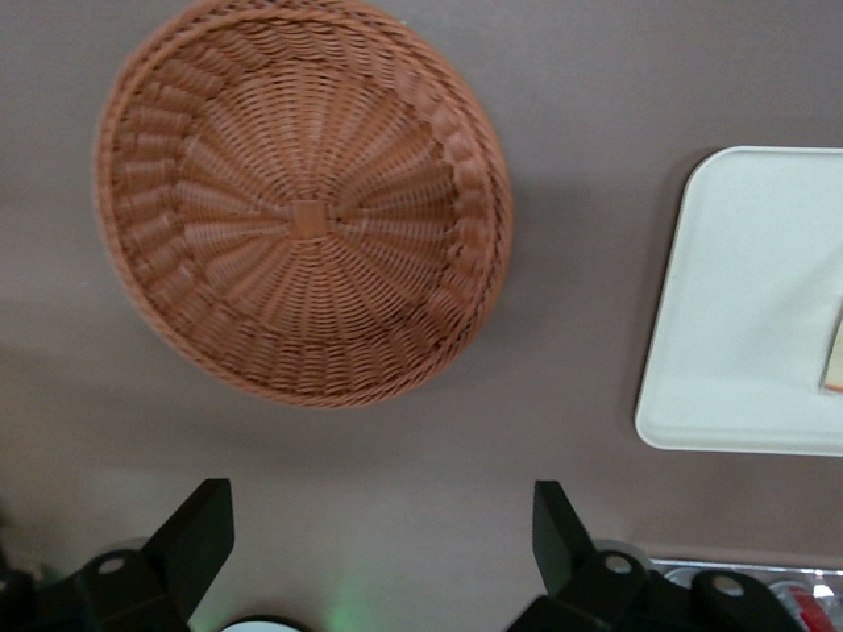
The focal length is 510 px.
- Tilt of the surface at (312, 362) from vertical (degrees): 40
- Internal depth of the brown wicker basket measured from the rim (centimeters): 4.9
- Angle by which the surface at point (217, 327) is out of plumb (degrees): 35
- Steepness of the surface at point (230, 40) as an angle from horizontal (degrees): 59
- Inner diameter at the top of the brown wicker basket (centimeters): 27.4
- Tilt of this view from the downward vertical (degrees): 24
